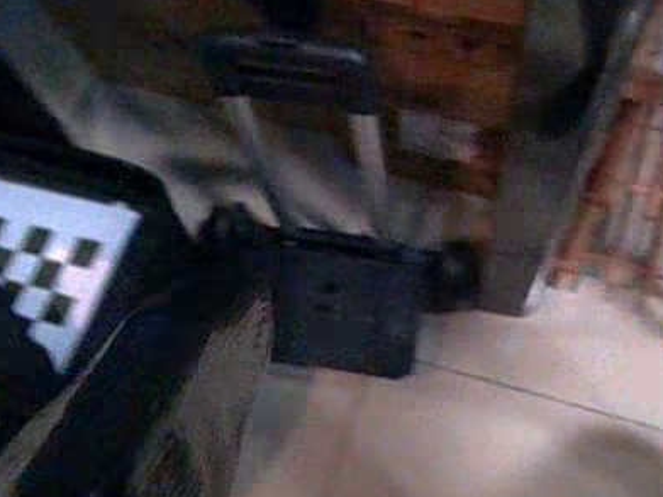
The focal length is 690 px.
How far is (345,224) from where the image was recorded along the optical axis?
3.240 feet

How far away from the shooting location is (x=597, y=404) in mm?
783

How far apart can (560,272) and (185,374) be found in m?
0.788

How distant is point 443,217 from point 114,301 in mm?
446

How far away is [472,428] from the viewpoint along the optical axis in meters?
0.802

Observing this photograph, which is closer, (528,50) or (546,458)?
(528,50)

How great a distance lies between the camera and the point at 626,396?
2.559ft

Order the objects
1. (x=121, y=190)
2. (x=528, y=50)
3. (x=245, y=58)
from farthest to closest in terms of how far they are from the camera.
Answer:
(x=121, y=190) → (x=245, y=58) → (x=528, y=50)

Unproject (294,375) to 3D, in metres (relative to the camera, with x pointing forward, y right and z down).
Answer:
(0.872, -0.044, 0.158)

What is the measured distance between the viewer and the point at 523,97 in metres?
0.490

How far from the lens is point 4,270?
0.738 metres

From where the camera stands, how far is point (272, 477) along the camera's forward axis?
825 millimetres

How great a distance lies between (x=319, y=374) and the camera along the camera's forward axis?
0.867 m

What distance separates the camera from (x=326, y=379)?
862 millimetres

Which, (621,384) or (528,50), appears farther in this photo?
(621,384)

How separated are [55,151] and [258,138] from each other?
236mm

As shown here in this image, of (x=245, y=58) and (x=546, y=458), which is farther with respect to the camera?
(x=546, y=458)

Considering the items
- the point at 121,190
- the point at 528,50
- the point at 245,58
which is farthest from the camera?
the point at 121,190

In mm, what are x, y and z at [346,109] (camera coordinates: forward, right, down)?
(596, 15, -120)

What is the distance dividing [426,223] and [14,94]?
0.546 m

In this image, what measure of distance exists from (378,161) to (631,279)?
38.4 centimetres

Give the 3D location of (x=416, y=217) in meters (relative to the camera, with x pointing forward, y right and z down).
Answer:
(0.944, 0.119, -0.042)

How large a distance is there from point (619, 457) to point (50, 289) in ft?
2.095
